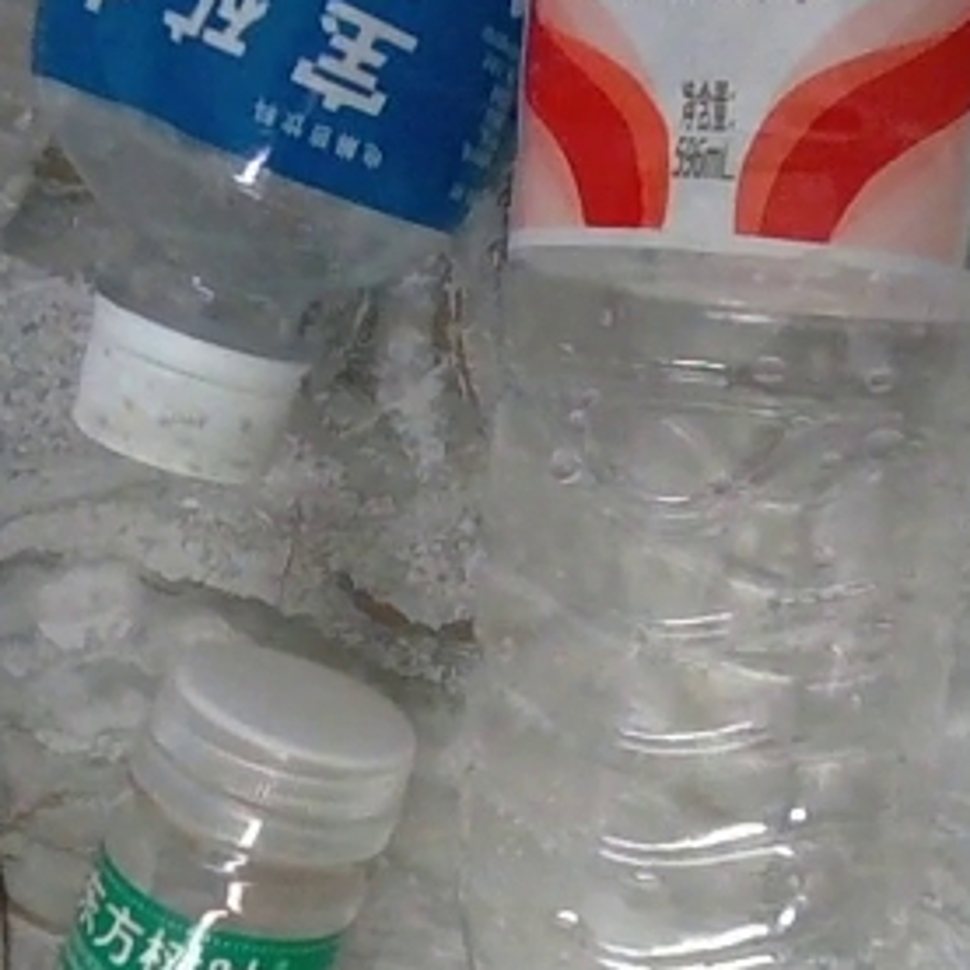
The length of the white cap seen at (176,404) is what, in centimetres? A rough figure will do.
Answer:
3 cm.
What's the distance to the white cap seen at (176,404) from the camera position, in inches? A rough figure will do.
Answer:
8 in.
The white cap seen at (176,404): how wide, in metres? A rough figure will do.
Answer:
0.02 m.
